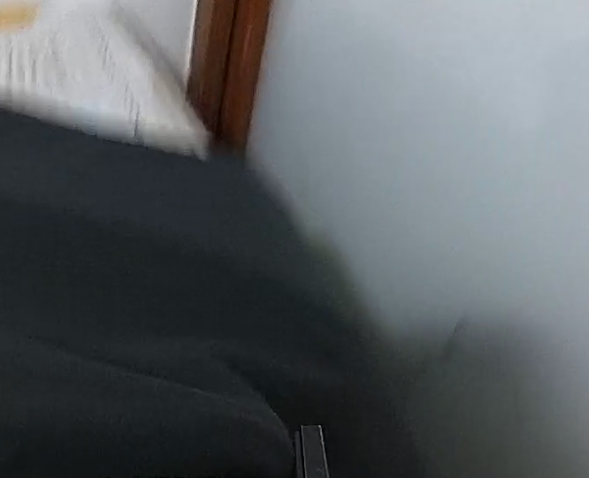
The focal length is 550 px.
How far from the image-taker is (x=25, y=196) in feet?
0.57

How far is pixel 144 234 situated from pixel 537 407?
0.21 meters

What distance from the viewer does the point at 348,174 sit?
37.9cm

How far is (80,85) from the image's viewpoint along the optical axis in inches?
11.62

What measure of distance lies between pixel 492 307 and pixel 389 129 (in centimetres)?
12.7

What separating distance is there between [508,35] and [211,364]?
0.21m

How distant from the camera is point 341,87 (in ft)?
1.21

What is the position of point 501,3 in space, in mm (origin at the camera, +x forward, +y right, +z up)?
(237, 100, 117)

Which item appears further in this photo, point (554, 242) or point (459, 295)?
point (459, 295)

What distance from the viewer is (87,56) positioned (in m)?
0.33

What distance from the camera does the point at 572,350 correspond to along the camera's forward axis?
23.2cm

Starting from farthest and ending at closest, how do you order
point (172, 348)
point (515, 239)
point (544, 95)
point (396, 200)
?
1. point (396, 200)
2. point (515, 239)
3. point (544, 95)
4. point (172, 348)

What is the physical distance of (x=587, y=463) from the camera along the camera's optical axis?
22.4 cm

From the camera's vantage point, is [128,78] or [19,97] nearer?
[19,97]

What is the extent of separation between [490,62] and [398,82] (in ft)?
0.24

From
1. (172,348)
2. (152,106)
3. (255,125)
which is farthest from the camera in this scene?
(255,125)

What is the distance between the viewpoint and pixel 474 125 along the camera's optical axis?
271mm

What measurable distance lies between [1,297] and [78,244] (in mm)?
33

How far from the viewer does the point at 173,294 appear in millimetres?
158

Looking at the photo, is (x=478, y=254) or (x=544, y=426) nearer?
(x=544, y=426)

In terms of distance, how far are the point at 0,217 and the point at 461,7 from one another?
23.8cm

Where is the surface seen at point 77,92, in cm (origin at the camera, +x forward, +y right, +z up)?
(28.9, -12.2, 8.6)

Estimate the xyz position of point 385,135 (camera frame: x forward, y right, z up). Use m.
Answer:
(0.338, 0.057, 0.066)
